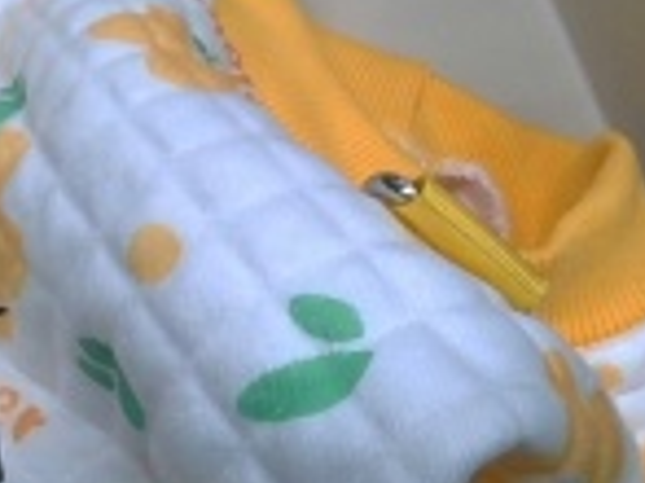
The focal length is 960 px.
Estimate the depth separation of the surface at (572, 335) relative to the quilted garment at (252, 371). Answer in a sentence.
Subtracting the depth of the quilted garment at (252, 371) from that of the surface at (572, 335) gives 60 millimetres.
I want the one farther from the camera, the surface at (528, 463) or the surface at (638, 125). Answer in a sentence.
Between the surface at (638, 125) and the surface at (528, 463), the one that lies farther from the camera is the surface at (638, 125).
the camera and the surface at (256, 340) less than 70 millimetres apart? Yes or no?
no
Depth of the surface at (225, 151) from the viewer? Answer in a sentence.
The z-distance from the camera to the surface at (225, 151) is 110 millimetres.
please estimate depth for the surface at (498, 274)
Answer in a sentence.
In this image, the depth of the surface at (498, 274) is roughly 111 millimetres.
In this photo, does the surface at (107, 81) lie less than 60 millimetres from the point the shot was taken from? Yes or no?
no
